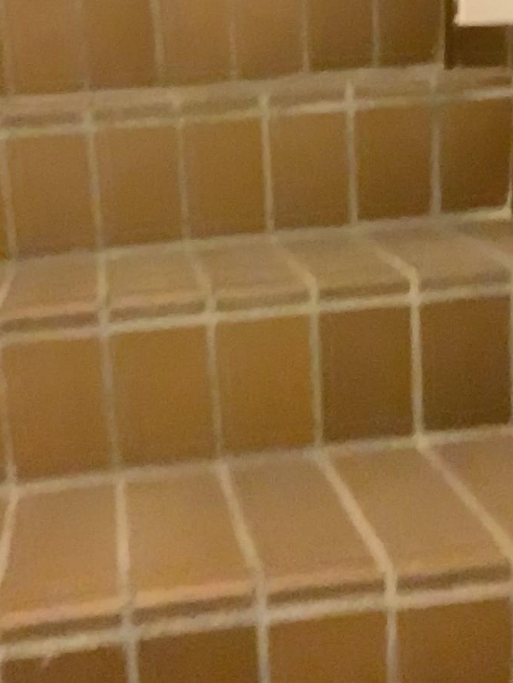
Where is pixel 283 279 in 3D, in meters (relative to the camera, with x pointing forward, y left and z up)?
(1.27, -0.03, 0.06)

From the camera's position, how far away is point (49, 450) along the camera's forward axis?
48.4 inches

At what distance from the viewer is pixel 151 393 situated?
1251mm

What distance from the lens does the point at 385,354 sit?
4.21 feet

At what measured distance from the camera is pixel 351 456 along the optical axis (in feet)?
4.11

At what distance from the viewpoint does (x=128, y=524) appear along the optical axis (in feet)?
3.66

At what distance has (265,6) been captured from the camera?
1.70m

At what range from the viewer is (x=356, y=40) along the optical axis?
1698 mm

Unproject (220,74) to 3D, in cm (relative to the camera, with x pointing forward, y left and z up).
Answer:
(167, 5, 37)

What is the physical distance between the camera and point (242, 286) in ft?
4.15

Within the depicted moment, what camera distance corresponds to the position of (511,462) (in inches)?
47.9
